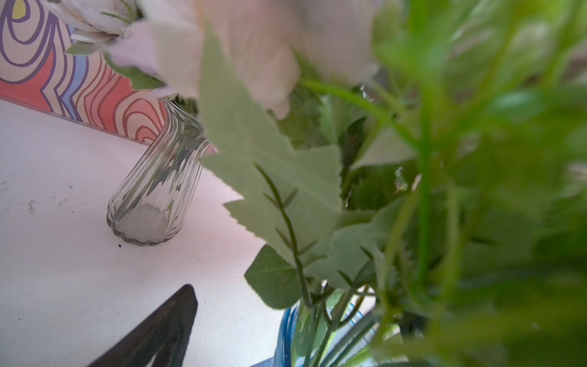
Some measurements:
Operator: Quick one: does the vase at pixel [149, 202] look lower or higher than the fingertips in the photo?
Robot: higher
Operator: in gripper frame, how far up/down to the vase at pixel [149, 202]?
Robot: down: 65mm
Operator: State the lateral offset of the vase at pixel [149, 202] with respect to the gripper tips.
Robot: left: 201mm
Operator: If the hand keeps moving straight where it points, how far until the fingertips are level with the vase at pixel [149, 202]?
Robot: ~179mm
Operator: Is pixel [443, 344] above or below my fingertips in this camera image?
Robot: below
